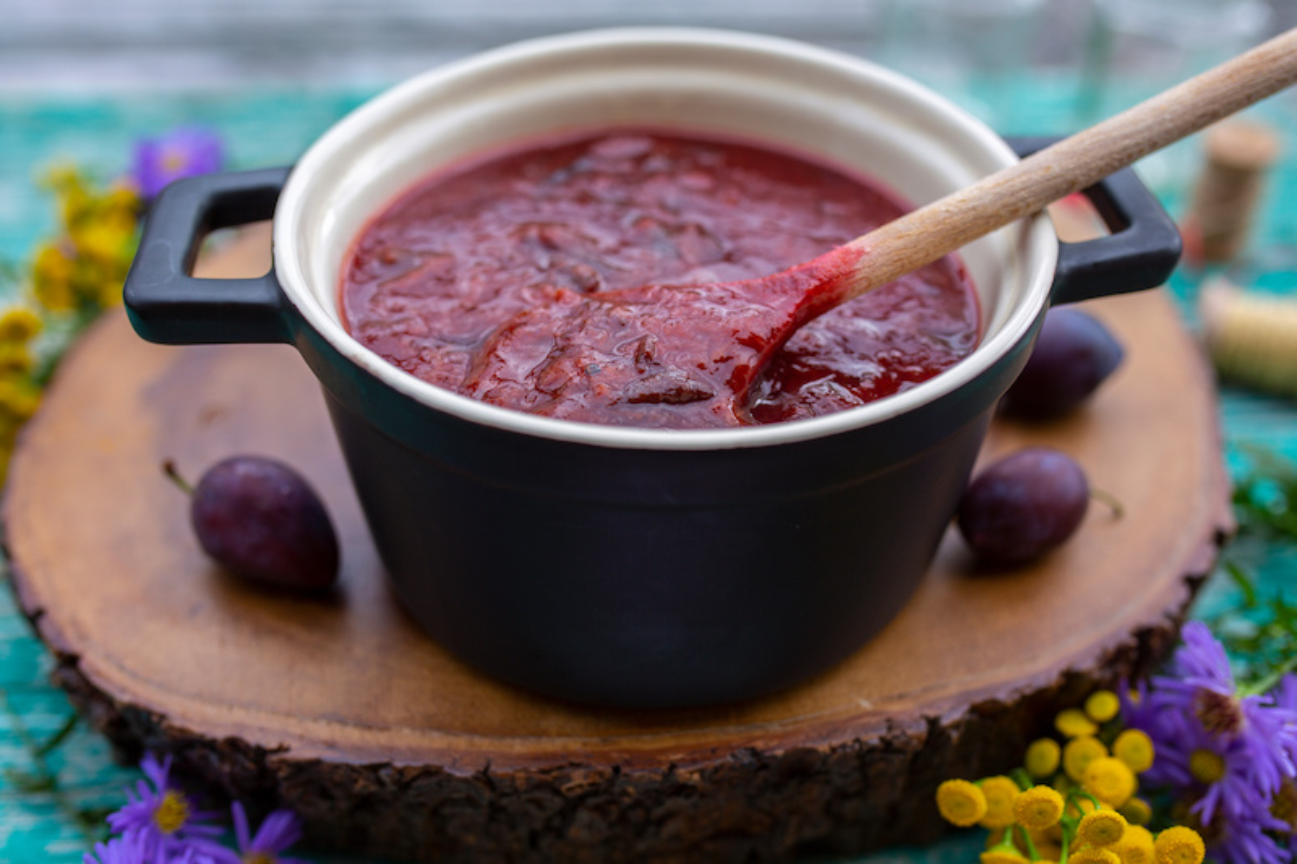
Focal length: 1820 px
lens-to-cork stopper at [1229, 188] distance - 20 in
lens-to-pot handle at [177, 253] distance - 13 in
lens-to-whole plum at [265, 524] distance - 14 in
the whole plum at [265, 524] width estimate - 1 in
